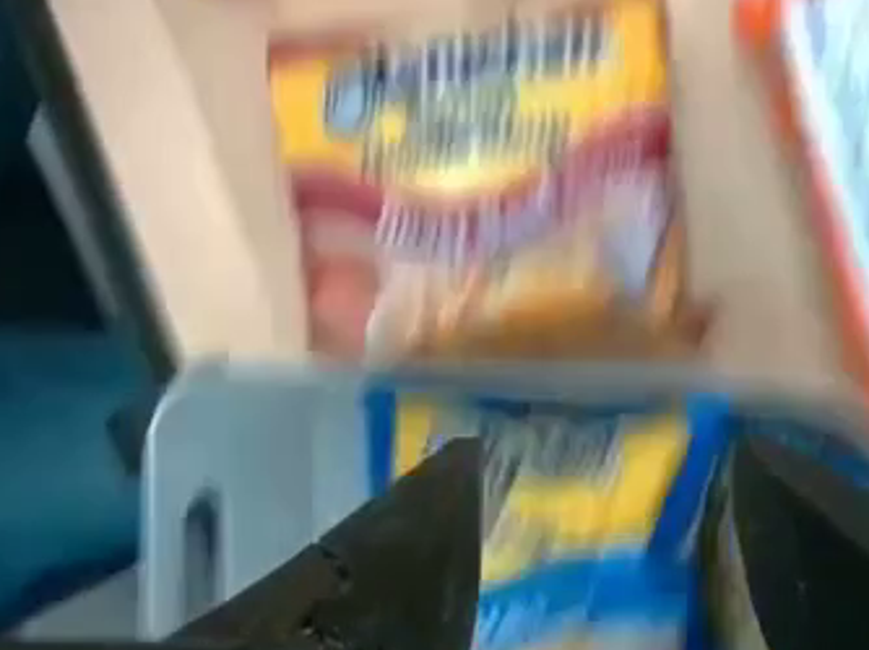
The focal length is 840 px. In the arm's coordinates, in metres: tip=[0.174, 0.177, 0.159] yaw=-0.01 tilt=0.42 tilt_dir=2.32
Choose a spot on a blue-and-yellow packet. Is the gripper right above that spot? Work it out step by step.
Blue-and-yellow packet: at (560, 555)
Where the gripper would land: (709, 357)
Offset right in the image ≈ -0.029 m
Offset up in the image ≈ -0.043 m
Image right, in the arm's axes = (cos(yaw), sin(yaw)) = (cos(-0.01), sin(-0.01)) = (1.000, -0.010)
Image up, in the arm's axes = (-sin(yaw), cos(yaw)) = (0.010, 1.000)
Move = offset right × image right + offset up × image up = -0.029 × (1.000, -0.010) + (-0.043) × (0.010, 1.000) = (-0.029, -0.043) m
Target = tip + move = (0.174, 0.177) + (-0.029, -0.043) = (0.145, 0.134) m
Distance to move = √((-0.029)² + (-0.043)²) = 0.052 m
Lined up (within 0.02 m)? 0.052 ≥ 0.02, so no
